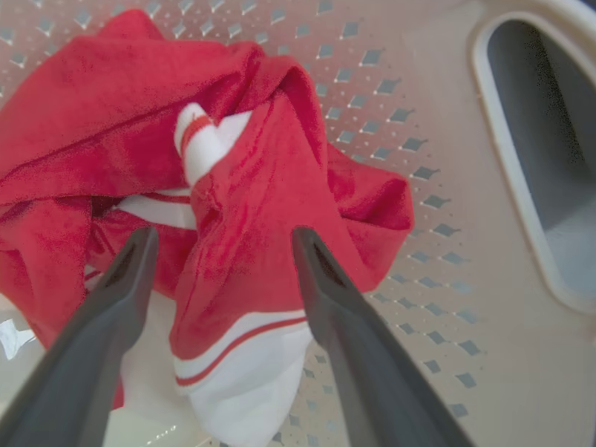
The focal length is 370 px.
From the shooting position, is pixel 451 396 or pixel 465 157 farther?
pixel 451 396

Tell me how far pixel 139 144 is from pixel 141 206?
2.7 centimetres

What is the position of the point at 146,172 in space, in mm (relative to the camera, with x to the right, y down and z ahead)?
(-55, -19, 125)

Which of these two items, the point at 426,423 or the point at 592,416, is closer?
the point at 426,423

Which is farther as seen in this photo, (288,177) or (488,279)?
(488,279)

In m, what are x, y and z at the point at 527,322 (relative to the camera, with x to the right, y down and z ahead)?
(0.079, 0.034, 0.139)

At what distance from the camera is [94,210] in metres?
0.136

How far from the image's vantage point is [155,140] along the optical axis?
0.120 meters

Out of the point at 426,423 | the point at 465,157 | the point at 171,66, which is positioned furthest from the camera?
the point at 465,157

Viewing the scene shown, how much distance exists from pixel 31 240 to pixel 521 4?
16.9 cm

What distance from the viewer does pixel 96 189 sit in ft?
0.408

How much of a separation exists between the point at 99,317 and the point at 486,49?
128 mm

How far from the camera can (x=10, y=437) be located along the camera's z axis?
0.046 meters

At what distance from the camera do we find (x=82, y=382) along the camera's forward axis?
2.32 inches

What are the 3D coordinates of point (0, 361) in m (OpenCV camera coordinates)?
(-0.148, 0.070, 0.159)

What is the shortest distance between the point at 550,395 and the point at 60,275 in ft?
0.575

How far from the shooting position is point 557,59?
11.0cm

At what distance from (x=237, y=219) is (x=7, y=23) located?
97 mm

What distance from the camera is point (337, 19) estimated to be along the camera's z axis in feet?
0.424

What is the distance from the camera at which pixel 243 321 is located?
12.1cm

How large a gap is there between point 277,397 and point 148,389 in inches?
2.71

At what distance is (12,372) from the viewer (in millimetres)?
161

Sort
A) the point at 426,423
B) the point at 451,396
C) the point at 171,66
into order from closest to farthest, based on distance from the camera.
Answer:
1. the point at 426,423
2. the point at 171,66
3. the point at 451,396
